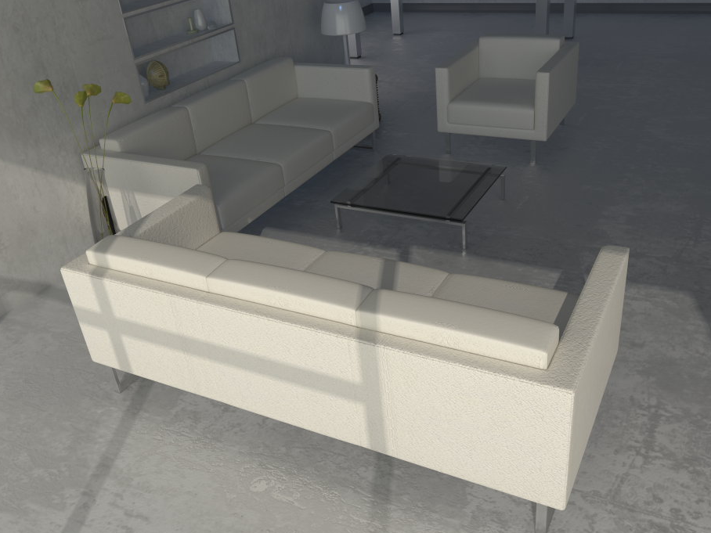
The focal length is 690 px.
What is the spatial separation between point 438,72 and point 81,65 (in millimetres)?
2167

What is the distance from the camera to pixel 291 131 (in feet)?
14.2

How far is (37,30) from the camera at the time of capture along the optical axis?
11.1 feet

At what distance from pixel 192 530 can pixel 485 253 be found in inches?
78.7

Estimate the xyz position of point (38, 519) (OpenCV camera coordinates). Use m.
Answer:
(-1.05, 0.84, 2.33)

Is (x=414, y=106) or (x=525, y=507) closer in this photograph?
(x=525, y=507)

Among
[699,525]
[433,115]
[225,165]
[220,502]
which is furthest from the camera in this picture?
[433,115]

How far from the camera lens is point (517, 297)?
8.22 feet

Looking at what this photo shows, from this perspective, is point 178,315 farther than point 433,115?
No

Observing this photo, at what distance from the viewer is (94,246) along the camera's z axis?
258 cm

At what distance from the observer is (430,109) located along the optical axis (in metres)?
5.67

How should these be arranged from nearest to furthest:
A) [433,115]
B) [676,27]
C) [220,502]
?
1. [220,502]
2. [433,115]
3. [676,27]

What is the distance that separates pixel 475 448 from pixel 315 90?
349 centimetres

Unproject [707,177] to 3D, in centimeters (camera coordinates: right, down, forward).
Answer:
(209, -53, 408)

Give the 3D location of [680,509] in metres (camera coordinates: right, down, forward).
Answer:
(0.99, 0.74, 2.10)

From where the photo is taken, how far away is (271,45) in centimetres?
502

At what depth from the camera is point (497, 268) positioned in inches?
135

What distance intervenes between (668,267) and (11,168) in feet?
10.5

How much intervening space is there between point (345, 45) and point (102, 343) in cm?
336

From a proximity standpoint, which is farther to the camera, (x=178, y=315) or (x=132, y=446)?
(x=132, y=446)

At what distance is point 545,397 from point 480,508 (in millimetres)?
590

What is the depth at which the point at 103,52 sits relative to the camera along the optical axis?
12.3ft

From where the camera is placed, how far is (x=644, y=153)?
14.7 feet
